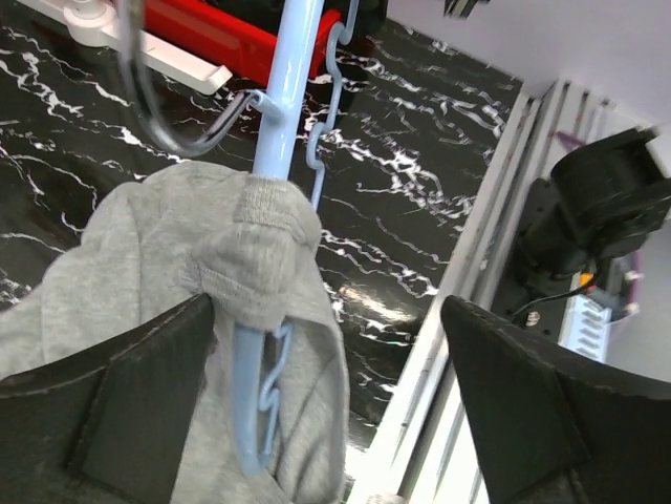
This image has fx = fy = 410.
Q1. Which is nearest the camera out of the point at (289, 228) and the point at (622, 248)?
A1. point at (289, 228)

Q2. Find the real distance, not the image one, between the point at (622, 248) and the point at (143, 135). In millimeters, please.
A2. 465

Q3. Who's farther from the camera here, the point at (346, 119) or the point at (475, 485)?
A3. point at (346, 119)

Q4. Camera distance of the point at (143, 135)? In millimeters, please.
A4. 433

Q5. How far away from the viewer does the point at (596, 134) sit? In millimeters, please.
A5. 548

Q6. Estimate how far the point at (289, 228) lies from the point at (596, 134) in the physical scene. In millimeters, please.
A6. 575

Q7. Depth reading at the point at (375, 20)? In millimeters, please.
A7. 498

